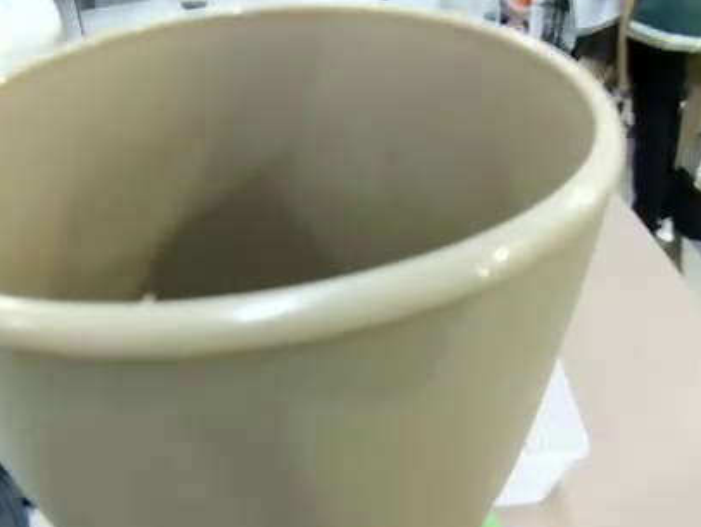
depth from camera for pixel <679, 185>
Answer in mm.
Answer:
That's 2105 mm.
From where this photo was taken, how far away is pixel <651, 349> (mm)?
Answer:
Somewhere near 515 mm.
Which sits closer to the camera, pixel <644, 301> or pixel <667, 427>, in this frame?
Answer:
It's pixel <667, 427>.
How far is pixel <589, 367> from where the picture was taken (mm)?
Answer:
That's 502 mm.
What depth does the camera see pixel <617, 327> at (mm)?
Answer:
Maybe 540 mm.
